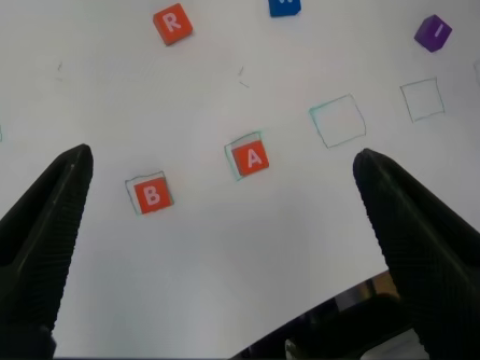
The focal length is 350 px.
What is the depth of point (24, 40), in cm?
33.4
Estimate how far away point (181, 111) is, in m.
0.362
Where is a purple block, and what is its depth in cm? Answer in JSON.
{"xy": [433, 32], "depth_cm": 40.2}
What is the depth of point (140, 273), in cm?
35.2
